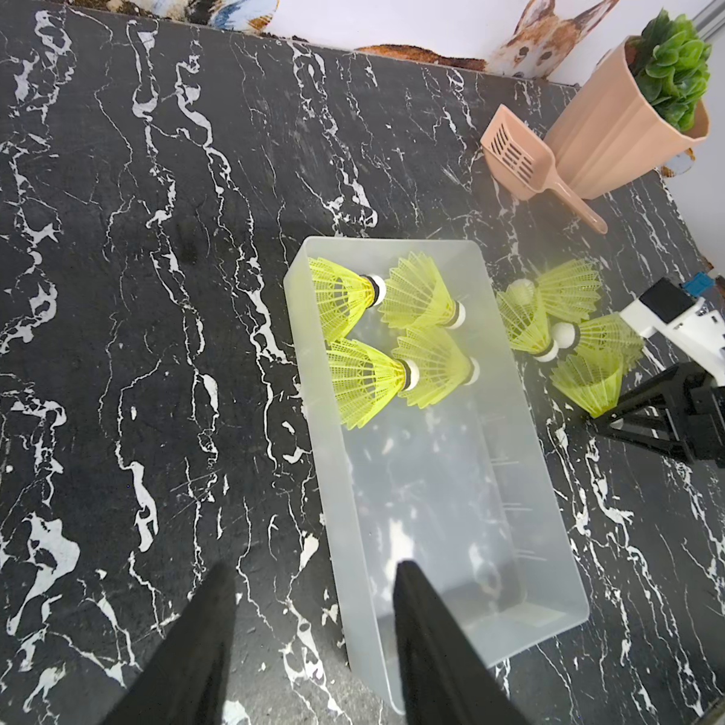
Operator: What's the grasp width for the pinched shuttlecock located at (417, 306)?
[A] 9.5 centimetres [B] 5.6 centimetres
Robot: [B]
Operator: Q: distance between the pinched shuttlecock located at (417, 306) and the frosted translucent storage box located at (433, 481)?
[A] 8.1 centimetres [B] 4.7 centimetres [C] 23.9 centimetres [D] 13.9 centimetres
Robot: [D]
